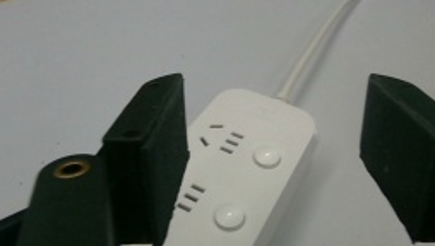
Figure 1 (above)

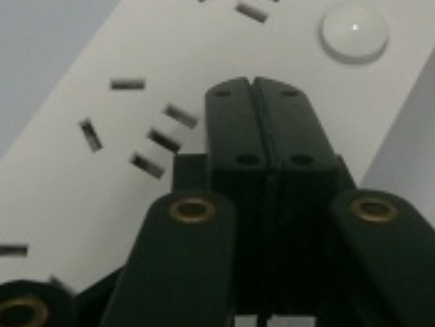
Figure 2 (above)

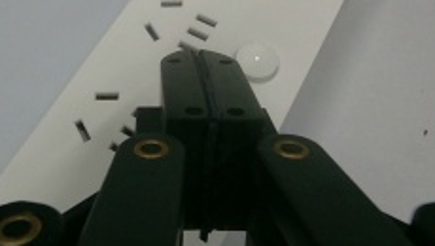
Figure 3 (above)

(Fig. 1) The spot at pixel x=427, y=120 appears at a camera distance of 7.9cm.
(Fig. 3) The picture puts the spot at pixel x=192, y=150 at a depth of 8.4cm.
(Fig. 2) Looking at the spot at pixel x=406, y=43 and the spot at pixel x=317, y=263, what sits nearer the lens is the spot at pixel x=317, y=263.
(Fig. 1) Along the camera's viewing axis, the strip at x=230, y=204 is 18.3cm out.
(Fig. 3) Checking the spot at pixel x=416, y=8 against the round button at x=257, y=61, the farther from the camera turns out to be the spot at pixel x=416, y=8.
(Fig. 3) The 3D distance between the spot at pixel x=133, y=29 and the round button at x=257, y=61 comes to 4.5cm.
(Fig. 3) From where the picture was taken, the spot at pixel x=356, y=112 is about 17.1cm away.
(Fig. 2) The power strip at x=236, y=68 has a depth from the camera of 11.7cm.
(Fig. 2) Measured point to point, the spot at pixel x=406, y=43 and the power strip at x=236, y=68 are 3.7cm apart.
